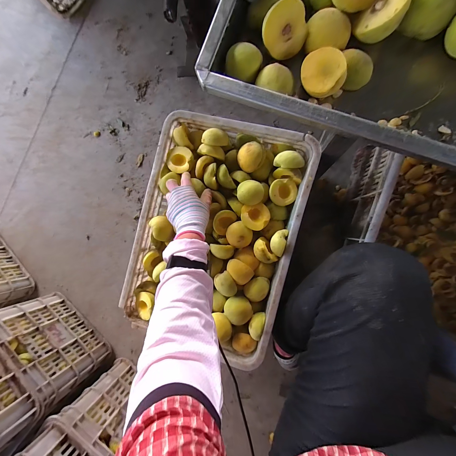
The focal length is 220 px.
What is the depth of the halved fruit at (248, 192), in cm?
48.0
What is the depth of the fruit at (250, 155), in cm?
48.8
